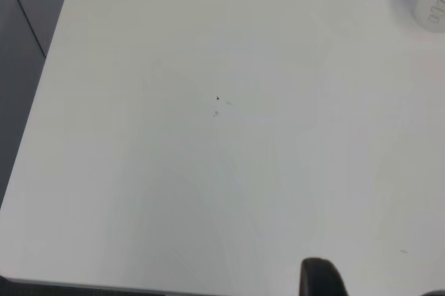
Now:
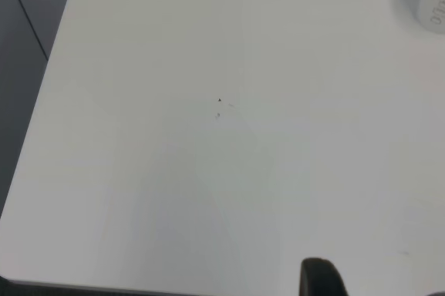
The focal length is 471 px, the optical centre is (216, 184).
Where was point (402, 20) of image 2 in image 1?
[400, 19]
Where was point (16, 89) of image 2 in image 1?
[14, 88]
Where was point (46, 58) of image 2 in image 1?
[44, 56]
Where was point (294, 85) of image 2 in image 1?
[293, 84]
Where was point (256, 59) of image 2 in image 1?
[255, 58]
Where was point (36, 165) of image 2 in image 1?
[34, 163]
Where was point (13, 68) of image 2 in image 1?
[11, 66]
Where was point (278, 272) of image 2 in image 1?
[276, 270]
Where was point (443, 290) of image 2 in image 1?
[441, 289]
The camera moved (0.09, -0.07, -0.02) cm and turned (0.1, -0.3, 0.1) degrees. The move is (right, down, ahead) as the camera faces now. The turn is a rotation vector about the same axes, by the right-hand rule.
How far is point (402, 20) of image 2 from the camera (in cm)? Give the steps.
Match in image 1: (400, 19)
Lens distortion: small
Corrected for the turn = (400, 19) rotated by (-0.1, 0.3, -0.1) degrees = (402, 19)
Parallax in y = 19 - 20 = -1 px, too small to triangulate
Estimated depth ≈ 61.1 cm
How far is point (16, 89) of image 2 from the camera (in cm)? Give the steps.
Match in image 1: (14, 88)
Lens distortion: small
Corrected for the turn = (14, 88) rotated by (-0.1, 0.3, -0.1) degrees = (17, 89)
Parallax in x = 17 - 16 = 1 px, too small to triangulate
Estimated depth ≈ 105.8 cm
